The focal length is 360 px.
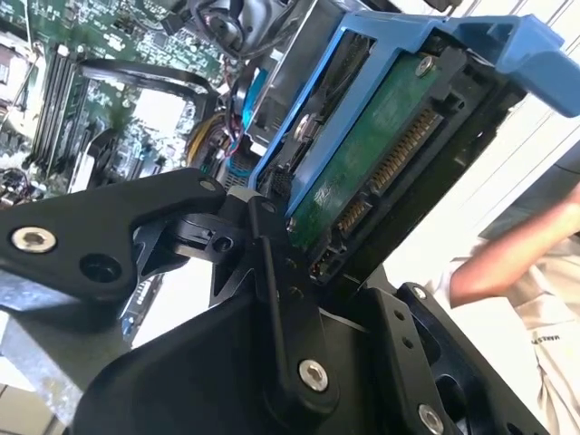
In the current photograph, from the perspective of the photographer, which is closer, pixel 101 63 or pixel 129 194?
pixel 129 194

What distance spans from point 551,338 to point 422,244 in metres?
0.31

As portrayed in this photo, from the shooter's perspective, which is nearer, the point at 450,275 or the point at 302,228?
the point at 302,228

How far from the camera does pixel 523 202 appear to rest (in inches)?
29.32

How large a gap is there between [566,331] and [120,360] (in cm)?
75.2

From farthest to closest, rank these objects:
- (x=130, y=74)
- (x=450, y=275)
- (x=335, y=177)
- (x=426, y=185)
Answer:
(x=450, y=275), (x=130, y=74), (x=335, y=177), (x=426, y=185)

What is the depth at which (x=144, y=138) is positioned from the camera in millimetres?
408

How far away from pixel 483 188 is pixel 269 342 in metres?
0.48

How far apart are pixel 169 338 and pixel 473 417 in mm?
74

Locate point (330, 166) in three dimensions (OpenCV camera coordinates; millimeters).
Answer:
(14, -17, 124)

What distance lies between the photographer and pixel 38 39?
0.35 meters

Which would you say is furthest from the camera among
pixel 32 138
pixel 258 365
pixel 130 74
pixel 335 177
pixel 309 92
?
pixel 32 138

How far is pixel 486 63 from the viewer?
81 millimetres

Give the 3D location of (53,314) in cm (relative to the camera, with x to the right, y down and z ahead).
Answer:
(-4.0, 1.7, 6.0)

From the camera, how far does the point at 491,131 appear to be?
84 mm

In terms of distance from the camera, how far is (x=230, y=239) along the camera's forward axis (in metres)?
0.11

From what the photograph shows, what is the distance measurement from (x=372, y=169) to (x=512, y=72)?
3.9cm

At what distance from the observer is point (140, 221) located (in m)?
0.08

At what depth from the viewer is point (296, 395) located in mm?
58

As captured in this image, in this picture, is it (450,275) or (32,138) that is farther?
(450,275)

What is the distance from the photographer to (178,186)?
3.94 inches

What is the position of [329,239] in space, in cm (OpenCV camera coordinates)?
(1.2, 0.7, 10.5)

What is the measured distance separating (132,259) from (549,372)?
0.76m
